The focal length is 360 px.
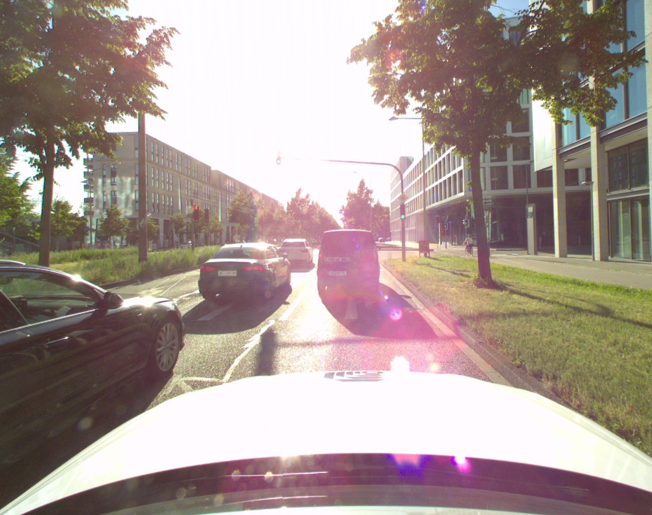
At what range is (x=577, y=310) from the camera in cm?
649

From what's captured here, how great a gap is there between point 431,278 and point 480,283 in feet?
6.02

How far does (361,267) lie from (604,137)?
19277 mm

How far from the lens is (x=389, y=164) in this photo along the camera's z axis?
19.6 metres

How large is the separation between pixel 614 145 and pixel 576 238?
29.8m

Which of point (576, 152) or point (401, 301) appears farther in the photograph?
point (576, 152)

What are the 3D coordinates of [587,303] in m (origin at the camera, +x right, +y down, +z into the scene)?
(5.44, 0.93, 7.24)

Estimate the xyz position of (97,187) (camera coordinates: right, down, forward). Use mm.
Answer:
(-48949, -15046, 81053)

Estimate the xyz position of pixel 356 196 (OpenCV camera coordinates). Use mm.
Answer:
(5733, -10793, 63669)

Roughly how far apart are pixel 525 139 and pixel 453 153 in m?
1.88

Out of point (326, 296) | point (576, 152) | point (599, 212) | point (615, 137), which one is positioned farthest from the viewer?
point (576, 152)

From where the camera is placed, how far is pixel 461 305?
7.05 metres

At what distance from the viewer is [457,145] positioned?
9.96 meters

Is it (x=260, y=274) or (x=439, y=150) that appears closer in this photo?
(x=260, y=274)

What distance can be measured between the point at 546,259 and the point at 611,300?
1630cm

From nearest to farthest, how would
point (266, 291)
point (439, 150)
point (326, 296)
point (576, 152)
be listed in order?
point (266, 291), point (326, 296), point (439, 150), point (576, 152)

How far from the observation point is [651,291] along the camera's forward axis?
30.5 feet

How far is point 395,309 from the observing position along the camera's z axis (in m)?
7.77

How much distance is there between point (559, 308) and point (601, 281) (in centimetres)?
681

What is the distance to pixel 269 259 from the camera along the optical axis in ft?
31.2

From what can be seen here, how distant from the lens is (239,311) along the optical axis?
308 inches

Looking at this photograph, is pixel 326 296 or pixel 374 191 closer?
pixel 326 296

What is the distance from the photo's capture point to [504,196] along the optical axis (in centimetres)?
4714
